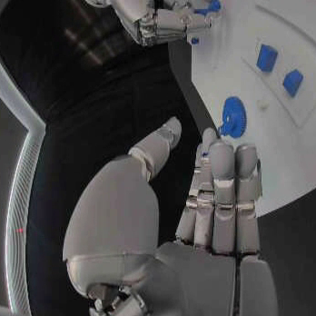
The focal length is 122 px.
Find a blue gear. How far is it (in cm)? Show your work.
Position in the image: (235, 118)
Edge pixels: (231, 137), (238, 97)
Size in the image = √((238 − 231)² + (137 − 97)²) = 41 px
Physical size ≈ 6.0 cm
Depth = focal length × physical size / size in the image = 122 × 6.0 / 41 = 17.9 cm
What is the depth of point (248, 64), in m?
0.12
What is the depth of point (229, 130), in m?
0.20
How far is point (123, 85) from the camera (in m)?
1.16
